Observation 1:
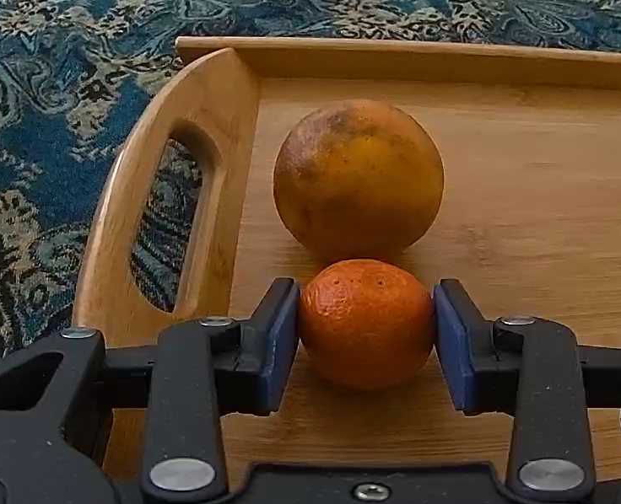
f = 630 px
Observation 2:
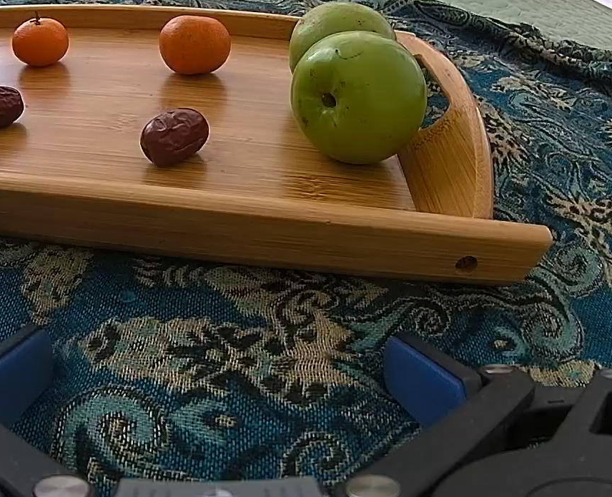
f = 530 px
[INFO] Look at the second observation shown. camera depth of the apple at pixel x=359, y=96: 20.0 centimetres
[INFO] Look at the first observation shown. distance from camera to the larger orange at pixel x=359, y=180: 17.1 centimetres
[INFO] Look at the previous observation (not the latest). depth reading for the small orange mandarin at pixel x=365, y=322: 13.8 centimetres
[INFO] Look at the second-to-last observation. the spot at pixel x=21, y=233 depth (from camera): 21.0 centimetres
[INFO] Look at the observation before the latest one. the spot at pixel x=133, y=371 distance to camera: 10.0 centimetres
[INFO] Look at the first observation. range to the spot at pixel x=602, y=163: 24.0 centimetres
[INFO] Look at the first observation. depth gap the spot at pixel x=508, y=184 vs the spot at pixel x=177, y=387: 14.5 centimetres
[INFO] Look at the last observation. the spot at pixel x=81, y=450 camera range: 11.7 centimetres
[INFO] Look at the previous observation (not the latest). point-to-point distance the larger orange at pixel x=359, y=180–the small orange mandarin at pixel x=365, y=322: 4.8 centimetres
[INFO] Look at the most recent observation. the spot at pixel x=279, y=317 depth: 16.7 centimetres
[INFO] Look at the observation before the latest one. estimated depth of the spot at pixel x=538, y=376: 8.5 centimetres
